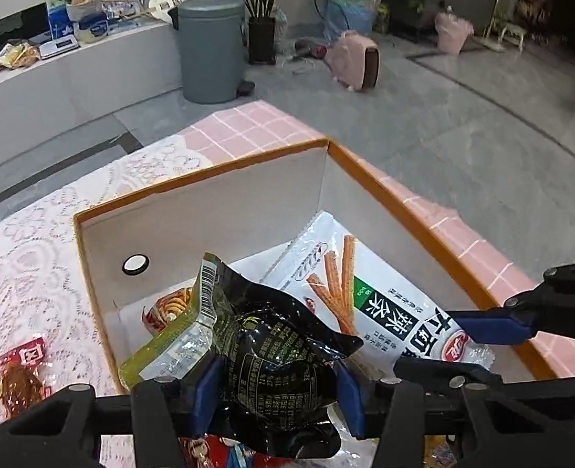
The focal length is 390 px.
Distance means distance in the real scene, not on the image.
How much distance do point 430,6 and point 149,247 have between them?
2438mm

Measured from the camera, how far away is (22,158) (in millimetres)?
1168

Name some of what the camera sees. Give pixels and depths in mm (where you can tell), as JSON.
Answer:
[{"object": "pink heater", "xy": [356, 59], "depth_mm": 1436}, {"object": "black packet", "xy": [274, 356], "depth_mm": 128}, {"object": "water jug", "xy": [351, 7]}, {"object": "bin", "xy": [208, 48], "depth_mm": 1246}]

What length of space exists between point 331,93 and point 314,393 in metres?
1.532

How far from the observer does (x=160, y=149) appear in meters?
0.482

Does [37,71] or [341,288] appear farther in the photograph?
[37,71]

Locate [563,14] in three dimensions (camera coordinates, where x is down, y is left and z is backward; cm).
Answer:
(-258.2, -310.7, -311.1)

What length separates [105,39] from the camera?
1.157 meters

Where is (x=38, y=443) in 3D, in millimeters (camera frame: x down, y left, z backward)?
(39, 48, -56)

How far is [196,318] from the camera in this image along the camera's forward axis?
16.2 cm

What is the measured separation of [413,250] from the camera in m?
0.275

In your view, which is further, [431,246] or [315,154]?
[315,154]

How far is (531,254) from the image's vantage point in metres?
0.979

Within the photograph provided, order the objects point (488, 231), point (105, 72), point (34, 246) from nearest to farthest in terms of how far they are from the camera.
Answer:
1. point (34, 246)
2. point (488, 231)
3. point (105, 72)

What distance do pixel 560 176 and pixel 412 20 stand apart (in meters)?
1.368

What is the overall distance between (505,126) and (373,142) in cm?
73.5

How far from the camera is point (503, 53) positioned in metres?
2.425

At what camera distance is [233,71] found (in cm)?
135.9
